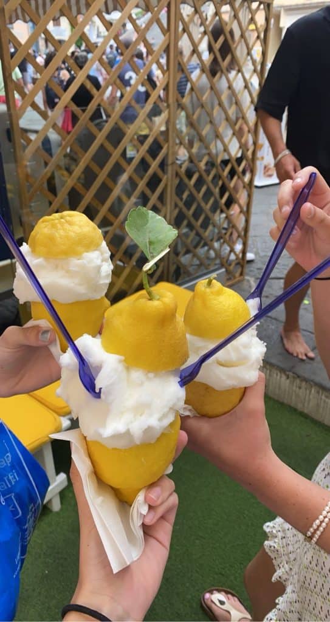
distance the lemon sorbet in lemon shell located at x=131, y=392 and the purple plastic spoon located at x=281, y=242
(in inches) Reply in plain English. Roughly 7.5 inches.
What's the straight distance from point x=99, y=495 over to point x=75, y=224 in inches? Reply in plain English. I'd say 9.3 inches.
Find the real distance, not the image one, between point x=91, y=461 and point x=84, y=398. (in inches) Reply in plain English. About 2.6 inches apart.
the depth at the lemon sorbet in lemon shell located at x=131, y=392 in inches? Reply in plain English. The lemon sorbet in lemon shell located at x=131, y=392 sits about 19.3 inches away.
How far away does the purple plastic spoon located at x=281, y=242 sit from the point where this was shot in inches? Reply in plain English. 22.0 inches.
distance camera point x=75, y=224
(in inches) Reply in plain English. About 22.3 inches.
